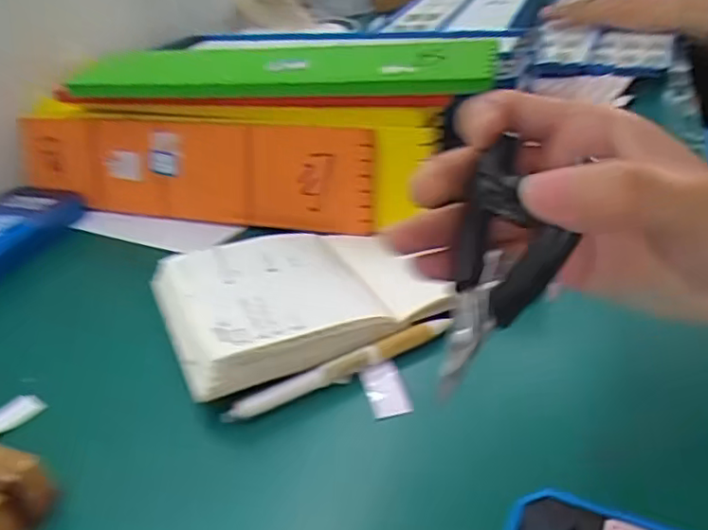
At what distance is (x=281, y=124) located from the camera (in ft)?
1.62

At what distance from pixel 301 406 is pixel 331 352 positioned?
0.04 metres

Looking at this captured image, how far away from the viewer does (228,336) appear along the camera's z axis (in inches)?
13.28

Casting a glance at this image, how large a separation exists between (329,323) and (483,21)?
771 mm

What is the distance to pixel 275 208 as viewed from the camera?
502mm

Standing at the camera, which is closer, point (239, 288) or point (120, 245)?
point (239, 288)

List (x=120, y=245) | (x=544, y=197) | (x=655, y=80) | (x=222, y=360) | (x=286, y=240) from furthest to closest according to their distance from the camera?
(x=655, y=80) > (x=120, y=245) > (x=286, y=240) > (x=222, y=360) > (x=544, y=197)

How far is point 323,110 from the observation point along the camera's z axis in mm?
473

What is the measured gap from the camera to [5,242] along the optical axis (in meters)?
0.51

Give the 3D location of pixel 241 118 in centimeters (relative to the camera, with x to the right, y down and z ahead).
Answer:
(-9.4, -12.2, 50.8)

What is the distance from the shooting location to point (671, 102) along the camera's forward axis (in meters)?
0.63

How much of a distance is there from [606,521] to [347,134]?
31.1 centimetres

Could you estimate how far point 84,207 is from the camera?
577mm

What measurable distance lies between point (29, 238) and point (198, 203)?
143 millimetres

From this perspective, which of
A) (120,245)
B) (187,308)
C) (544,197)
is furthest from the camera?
(120,245)

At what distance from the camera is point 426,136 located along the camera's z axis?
0.46 m

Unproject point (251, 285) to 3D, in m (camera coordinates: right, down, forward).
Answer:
(-0.065, 0.013, 0.388)

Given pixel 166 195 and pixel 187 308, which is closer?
pixel 187 308

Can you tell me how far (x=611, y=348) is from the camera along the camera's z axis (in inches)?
12.87

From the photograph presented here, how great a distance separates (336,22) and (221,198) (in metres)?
0.56

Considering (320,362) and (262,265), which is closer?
(320,362)

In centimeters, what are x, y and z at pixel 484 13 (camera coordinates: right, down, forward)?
(20.6, -39.6, 96.2)

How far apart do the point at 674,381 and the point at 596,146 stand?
171mm
